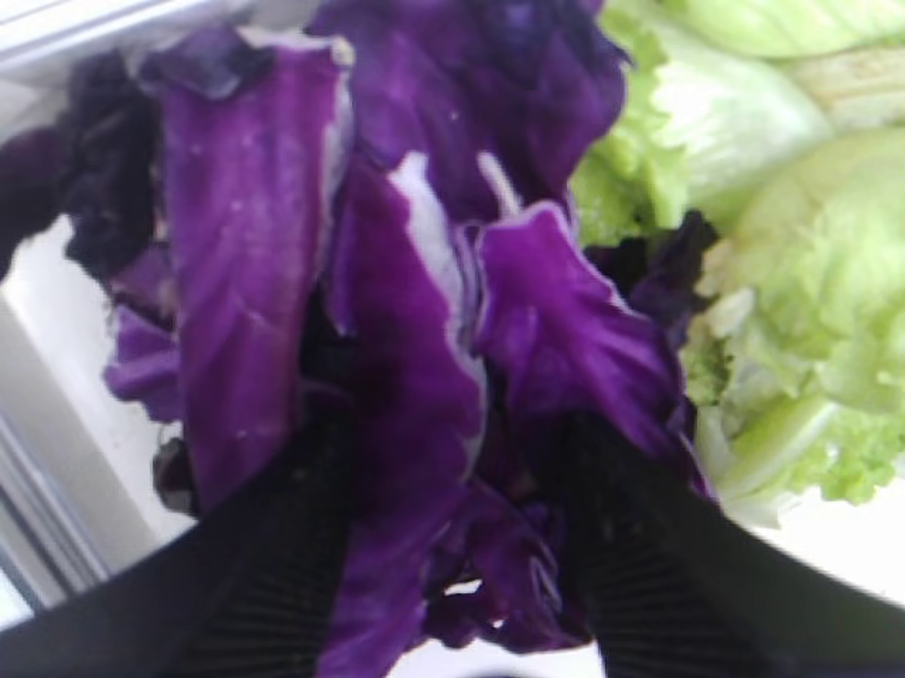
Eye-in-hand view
In your own frame, how far and which ways do you need to move to touch the cabbage at <412, 425>?
Left by 0.008 m, up by 0.011 m, back by 0.004 m.

